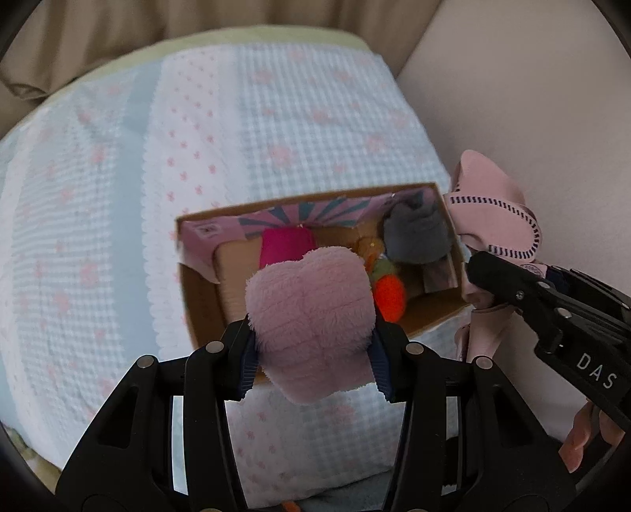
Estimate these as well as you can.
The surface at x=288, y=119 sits 38 cm from the camera.
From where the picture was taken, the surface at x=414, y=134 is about 43 cm away.
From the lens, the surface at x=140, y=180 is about 30 cm away.
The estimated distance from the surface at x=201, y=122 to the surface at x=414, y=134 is 41 cm.
